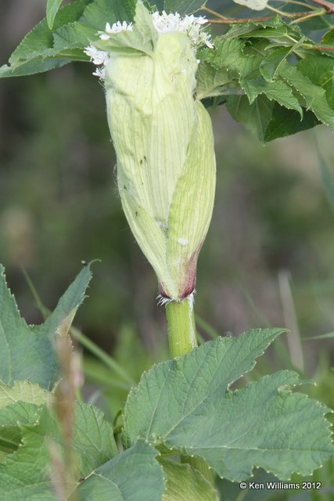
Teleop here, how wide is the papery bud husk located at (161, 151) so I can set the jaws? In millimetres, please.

49 millimetres.

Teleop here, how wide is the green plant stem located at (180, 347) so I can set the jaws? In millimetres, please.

14 millimetres.

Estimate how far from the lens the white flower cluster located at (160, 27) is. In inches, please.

21.5 inches.

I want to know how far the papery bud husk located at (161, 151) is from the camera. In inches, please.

21.6 inches.

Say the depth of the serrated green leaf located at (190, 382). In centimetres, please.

53.8 centimetres.

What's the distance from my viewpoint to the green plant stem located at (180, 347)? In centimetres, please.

58.0 centimetres.

